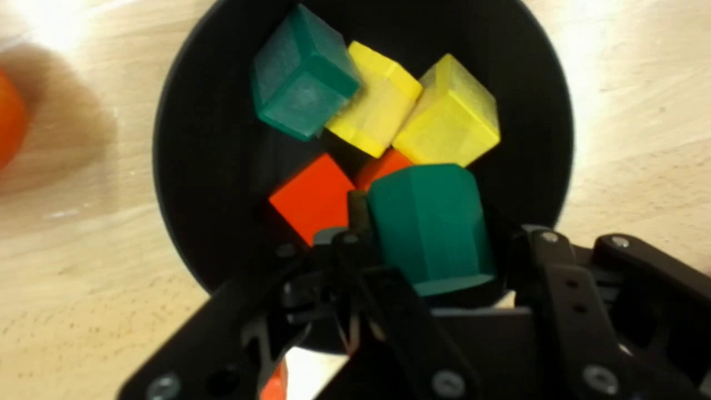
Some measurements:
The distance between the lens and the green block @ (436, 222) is 13.7 cm.
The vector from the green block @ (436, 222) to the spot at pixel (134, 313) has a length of 19.5 cm.
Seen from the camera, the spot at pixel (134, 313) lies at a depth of 23.8 cm.
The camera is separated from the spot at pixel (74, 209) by 21.8 cm.
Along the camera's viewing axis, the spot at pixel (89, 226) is 22.2 cm out.
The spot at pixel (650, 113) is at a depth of 24.1 cm.
